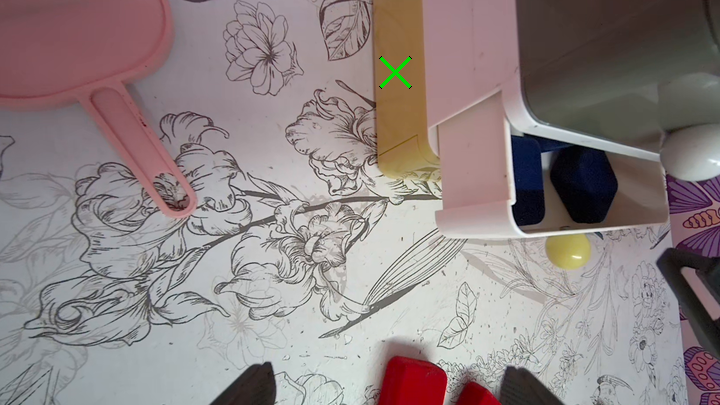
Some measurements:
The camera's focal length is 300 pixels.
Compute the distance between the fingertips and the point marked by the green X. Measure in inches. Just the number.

8.1

